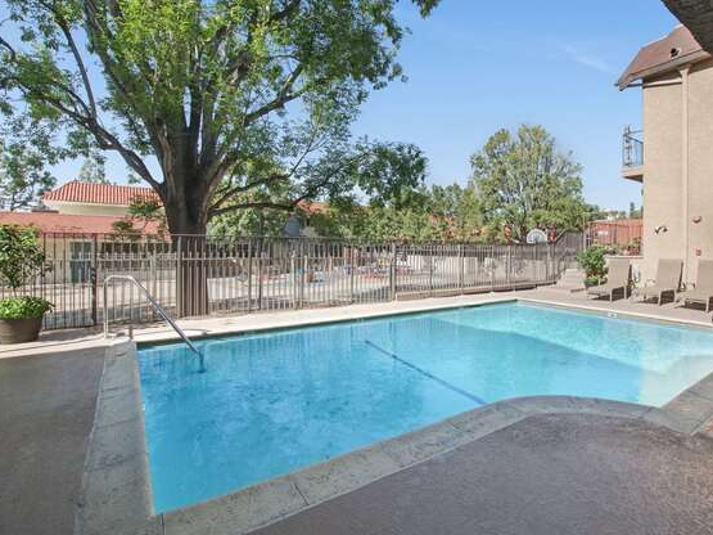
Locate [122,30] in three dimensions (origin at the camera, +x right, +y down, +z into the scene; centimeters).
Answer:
(-472, -480, 894)

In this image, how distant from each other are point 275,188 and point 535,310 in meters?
8.76

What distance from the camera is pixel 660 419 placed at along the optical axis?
388 cm

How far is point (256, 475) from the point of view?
14.8ft

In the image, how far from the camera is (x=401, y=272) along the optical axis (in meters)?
14.3

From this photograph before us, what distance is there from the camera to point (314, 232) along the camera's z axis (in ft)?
66.0

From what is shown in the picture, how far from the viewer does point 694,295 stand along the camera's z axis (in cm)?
1099

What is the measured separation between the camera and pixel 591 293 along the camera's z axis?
44.1ft

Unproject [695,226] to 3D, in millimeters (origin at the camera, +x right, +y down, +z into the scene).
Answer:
(9936, -1183, 12031)

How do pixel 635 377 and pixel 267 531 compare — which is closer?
pixel 267 531

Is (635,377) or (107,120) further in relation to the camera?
(107,120)

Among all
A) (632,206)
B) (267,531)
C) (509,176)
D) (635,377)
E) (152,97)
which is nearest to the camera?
(267,531)

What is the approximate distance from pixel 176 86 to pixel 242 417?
6774 mm

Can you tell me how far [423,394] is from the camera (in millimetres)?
6893

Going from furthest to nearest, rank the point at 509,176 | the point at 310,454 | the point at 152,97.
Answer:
the point at 509,176, the point at 152,97, the point at 310,454

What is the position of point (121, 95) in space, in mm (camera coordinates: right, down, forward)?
(-5237, -3833, 9874)

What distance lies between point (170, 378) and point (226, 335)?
1.93 m

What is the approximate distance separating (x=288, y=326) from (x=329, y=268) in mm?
3508

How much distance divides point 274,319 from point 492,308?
6.97m

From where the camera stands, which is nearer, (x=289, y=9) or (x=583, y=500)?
(x=583, y=500)

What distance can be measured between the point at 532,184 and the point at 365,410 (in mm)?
25856

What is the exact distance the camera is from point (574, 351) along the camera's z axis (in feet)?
29.2

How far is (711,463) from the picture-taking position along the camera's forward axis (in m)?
3.06
